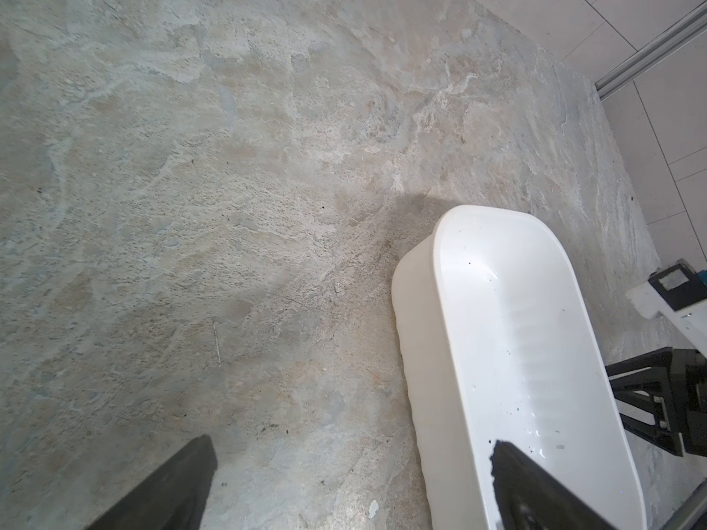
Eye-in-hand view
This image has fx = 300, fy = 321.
What is the lateral distance, with direction, from the gripper tips to the speckled white bin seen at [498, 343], in cm? right 13.2cm
how much further forward from the gripper tips to the speckled white bin
In cm, please. around 16.2cm
